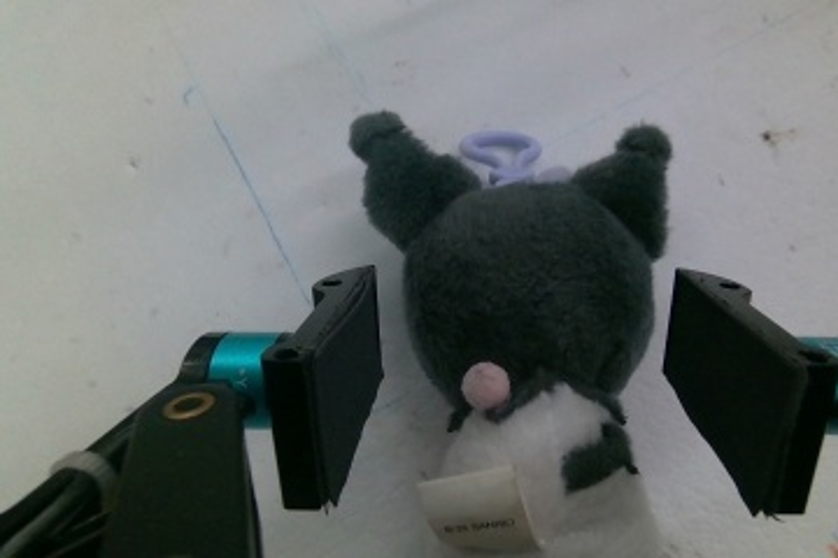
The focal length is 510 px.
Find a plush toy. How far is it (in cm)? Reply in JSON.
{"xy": [527, 282], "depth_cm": 10.7}
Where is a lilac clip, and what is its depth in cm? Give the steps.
Pixel: (527, 145)
Edges: (471, 158), (536, 158)
Size in pixels = 536 - 471 = 65 px
Real size: about 2.3 cm
Distance = focal length * real size / size in pixels = 510 * 2.3 / 65 = 18.0 cm
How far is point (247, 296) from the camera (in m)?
0.16
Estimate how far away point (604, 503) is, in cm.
9.2
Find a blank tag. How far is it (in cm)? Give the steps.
Pixel: (473, 503)
Edges: (431, 524), (523, 506)
Size in pixels = sqrt((523 - 431)^2 + (524 - 506)^2) = 94 px
Real size: about 1.6 cm
Distance = focal length * real size / size in pixels = 510 * 1.6 / 94 = 8.7 cm
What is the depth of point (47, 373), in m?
0.16
